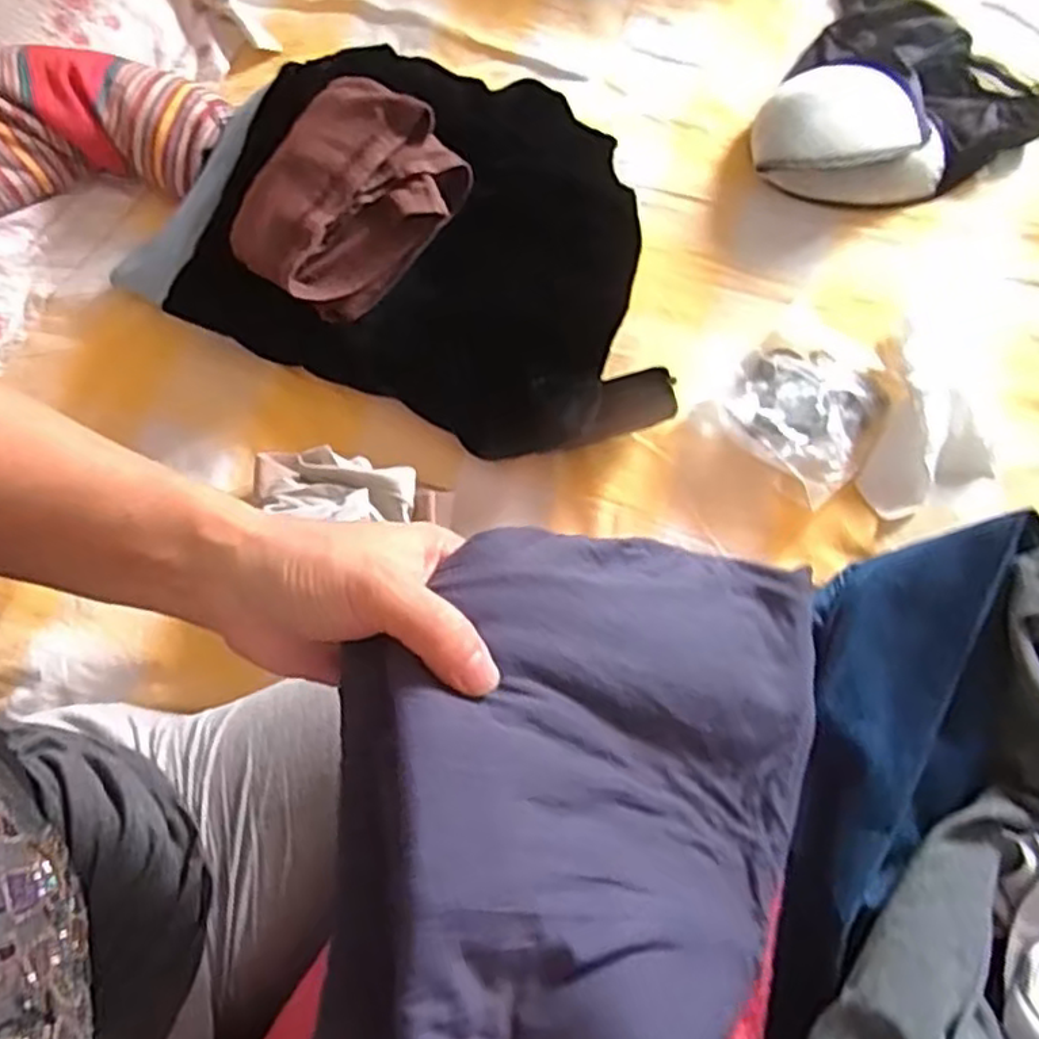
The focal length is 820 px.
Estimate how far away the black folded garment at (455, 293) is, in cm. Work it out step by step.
Opposite edges: (223, 187), (675, 397)
Real size ≈ 36.4 cm
Size in pixels = sqrt((675 - 223)^2 + (397 - 187)^2) = 498 px
Distance from the camera = focal length * real size / size in pixels = 820 * 36.4 / 498 = 59.9 cm
